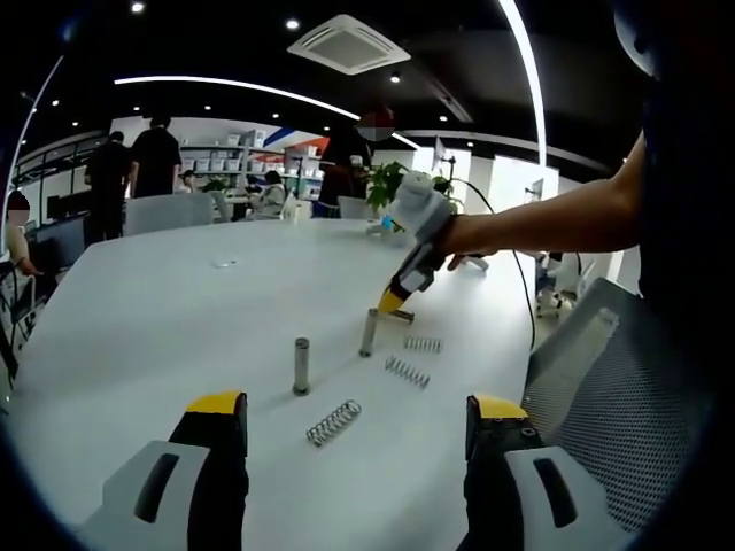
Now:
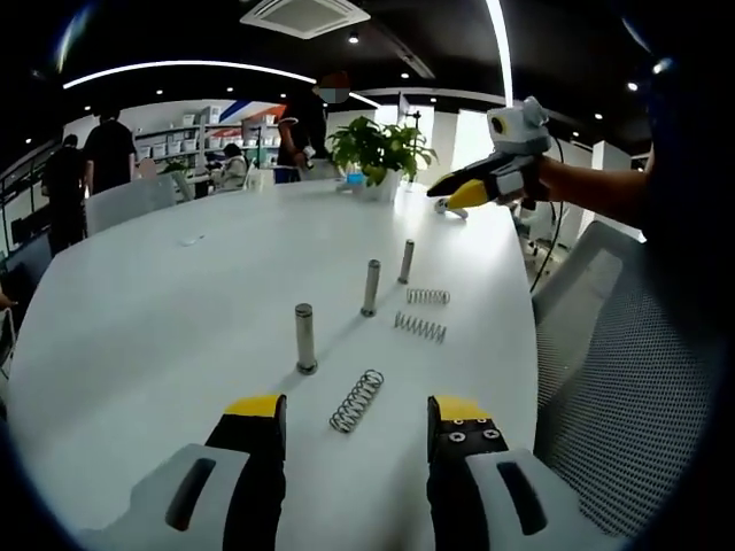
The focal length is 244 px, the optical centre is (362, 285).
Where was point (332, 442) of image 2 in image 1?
[306, 452]
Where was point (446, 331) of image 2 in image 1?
[429, 379]
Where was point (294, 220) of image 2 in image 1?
[319, 259]
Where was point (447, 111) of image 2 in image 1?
[483, 157]
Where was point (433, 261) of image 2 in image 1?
[438, 311]
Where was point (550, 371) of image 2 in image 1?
hidden
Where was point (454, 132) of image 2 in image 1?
[489, 178]
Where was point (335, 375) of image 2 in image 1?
[323, 400]
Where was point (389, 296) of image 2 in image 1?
[387, 341]
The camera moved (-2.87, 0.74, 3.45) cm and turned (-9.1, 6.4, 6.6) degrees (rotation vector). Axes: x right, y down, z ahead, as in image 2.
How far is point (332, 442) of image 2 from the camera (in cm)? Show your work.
In image 1: (306, 452)
Lens distortion: too large to triangulate
Estimated depth ≈ 13.1 cm
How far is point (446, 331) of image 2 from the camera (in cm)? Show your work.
In image 1: (429, 379)
Lens distortion: too large to triangulate
Estimated depth ≈ 24.1 cm
